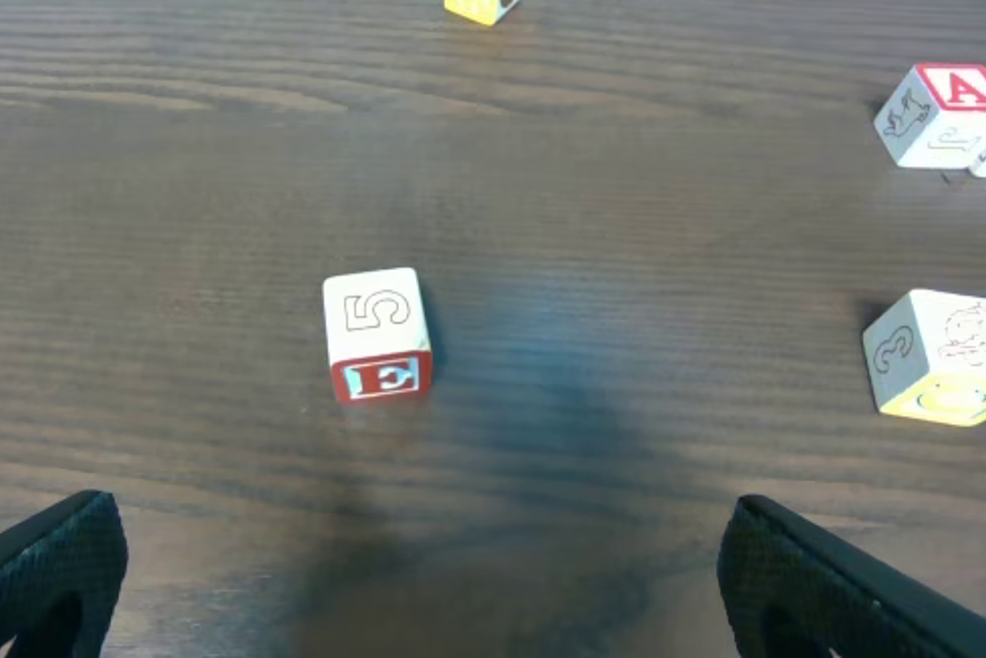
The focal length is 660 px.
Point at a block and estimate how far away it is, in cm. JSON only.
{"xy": [950, 369], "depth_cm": 18.9}
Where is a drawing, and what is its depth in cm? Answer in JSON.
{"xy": [898, 345], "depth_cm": 20.7}
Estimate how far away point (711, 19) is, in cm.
33.6
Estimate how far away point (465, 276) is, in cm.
24.4
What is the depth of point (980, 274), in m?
0.245
